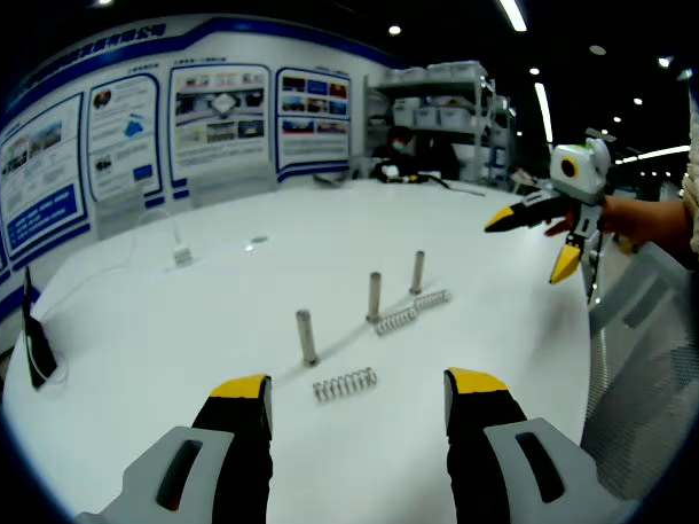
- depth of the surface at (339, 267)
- 1.2ft
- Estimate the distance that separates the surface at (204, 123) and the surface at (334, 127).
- 4.6ft
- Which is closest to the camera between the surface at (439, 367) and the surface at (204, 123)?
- The surface at (439, 367)
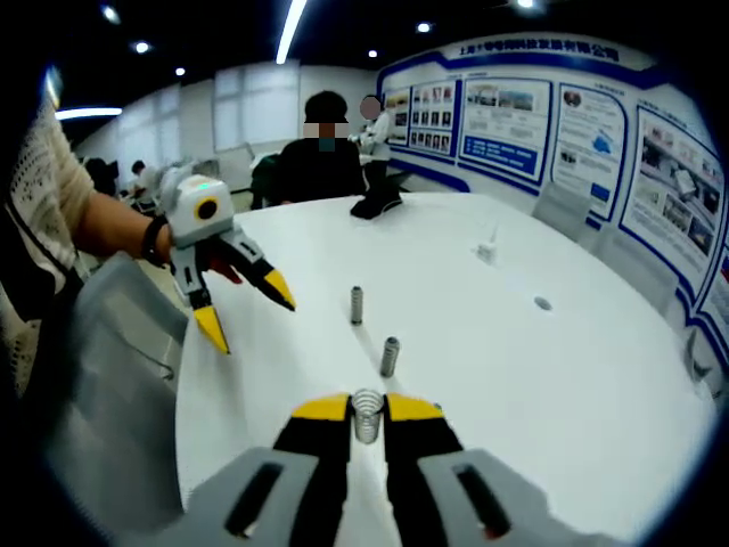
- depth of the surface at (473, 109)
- 6.5ft
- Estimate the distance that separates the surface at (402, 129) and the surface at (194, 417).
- 13.8ft
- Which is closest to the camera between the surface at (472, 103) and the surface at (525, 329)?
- The surface at (525, 329)
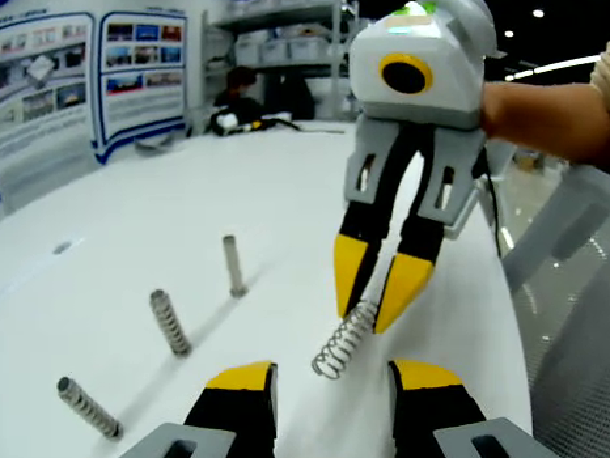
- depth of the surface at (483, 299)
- 0.7ft
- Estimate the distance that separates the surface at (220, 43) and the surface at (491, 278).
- 10.8ft
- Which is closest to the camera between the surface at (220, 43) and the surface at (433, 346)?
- The surface at (433, 346)
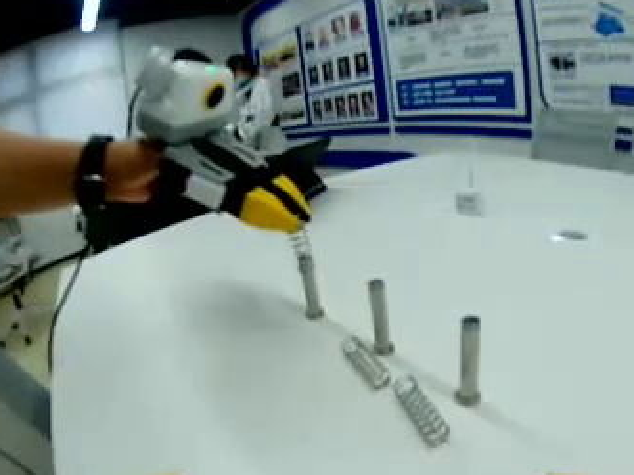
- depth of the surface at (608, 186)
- 2.3ft
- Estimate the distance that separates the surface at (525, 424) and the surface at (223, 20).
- 17.5ft
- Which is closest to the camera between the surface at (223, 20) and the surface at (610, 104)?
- The surface at (610, 104)
